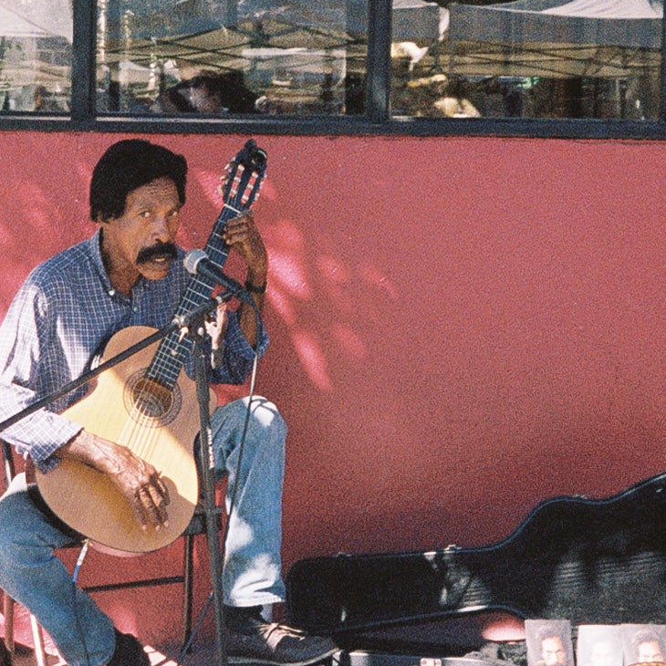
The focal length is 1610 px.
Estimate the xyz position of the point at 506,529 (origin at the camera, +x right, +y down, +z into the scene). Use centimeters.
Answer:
(56, 63, 523)

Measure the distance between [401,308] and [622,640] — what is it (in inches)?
48.7

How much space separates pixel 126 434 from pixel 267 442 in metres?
0.43

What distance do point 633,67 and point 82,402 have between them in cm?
214

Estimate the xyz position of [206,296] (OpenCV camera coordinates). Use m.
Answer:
(-0.35, -0.10, 4.41)

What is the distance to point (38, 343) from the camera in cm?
444

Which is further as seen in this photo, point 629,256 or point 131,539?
point 629,256

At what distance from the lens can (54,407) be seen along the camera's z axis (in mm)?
4410

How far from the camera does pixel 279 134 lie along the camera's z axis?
503 centimetres

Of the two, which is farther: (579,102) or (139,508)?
(579,102)

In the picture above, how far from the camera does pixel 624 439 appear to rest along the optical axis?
524cm

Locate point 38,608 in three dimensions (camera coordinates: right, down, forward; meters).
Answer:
(-0.80, 0.75, 4.34)

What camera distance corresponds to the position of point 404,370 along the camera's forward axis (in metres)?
5.14

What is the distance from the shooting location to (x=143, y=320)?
464 centimetres

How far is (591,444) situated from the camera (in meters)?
5.23

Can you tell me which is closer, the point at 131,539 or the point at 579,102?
the point at 131,539

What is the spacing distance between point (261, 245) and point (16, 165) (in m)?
0.92

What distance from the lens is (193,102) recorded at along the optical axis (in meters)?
5.07

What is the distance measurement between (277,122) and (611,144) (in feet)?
3.50

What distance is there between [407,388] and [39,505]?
4.29 ft

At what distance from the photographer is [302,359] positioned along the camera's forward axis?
5082 millimetres
